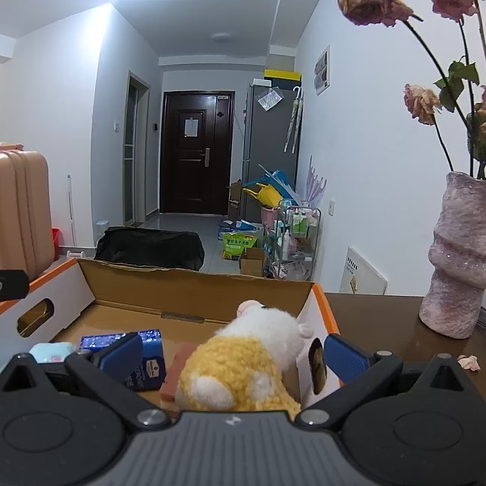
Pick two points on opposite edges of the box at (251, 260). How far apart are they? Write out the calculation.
Real size ≈ 18.2 cm
Endpoints: (239, 259), (264, 263)
Size in the image = √((264 - 239)² + (263 - 259)²) = 25 px
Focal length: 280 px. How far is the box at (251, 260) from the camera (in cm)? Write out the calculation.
Depth = focal length × real size / size in the image = 280 × 18.2 / 25 = 203.8 cm
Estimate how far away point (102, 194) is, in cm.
256.3
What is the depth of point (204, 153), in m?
4.165
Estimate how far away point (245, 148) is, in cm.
260.4
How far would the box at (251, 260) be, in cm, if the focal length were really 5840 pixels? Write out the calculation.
Depth = focal length × real size / size in the image = 5840 × 18.2 / 25 = 4251.5 cm
